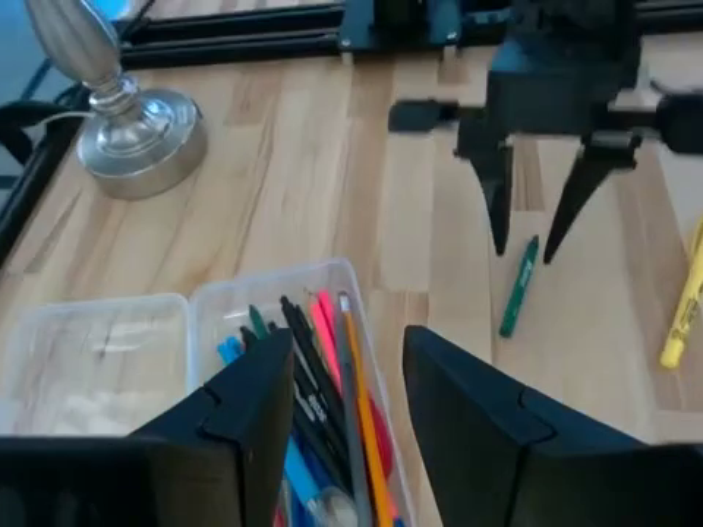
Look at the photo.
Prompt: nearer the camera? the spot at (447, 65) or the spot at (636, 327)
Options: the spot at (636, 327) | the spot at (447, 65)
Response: the spot at (636, 327)

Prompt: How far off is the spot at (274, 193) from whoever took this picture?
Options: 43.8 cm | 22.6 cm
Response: 43.8 cm

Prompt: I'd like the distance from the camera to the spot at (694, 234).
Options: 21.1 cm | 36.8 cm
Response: 36.8 cm

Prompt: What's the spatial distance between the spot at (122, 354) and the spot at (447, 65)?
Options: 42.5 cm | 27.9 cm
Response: 42.5 cm

